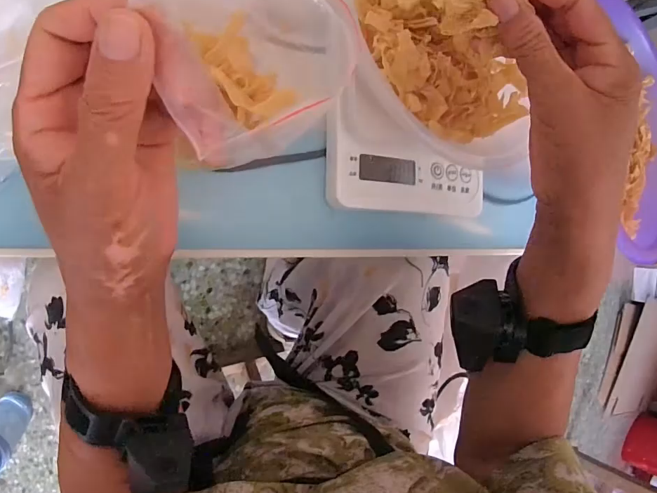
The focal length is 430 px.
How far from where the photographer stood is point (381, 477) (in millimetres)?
258

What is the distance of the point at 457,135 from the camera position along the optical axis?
0.27 meters

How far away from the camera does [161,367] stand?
8.52 inches

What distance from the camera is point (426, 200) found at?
1.038ft

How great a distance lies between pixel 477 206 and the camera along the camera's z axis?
34.0 centimetres

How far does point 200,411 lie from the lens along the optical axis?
0.32 metres

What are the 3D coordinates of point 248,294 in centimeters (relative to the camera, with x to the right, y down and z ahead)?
(-15.1, 9.1, 81.2)

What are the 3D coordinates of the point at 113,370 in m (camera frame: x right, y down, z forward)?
(-0.102, 0.062, 0.185)

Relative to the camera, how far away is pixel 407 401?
0.42 metres

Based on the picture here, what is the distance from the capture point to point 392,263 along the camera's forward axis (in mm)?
399

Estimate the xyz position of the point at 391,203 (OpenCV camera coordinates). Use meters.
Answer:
(0.045, -0.030, 0.305)

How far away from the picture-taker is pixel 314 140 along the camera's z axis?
0.29 m
